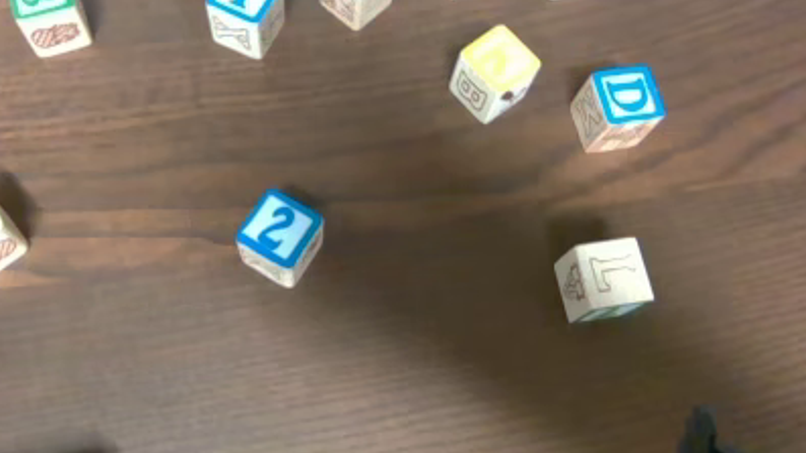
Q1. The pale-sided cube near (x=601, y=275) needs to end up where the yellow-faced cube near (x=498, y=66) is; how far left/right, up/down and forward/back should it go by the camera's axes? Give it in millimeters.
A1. 38 mm to the left / 103 mm up / 32 mm forward

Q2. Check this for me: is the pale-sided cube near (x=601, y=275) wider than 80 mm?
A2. no

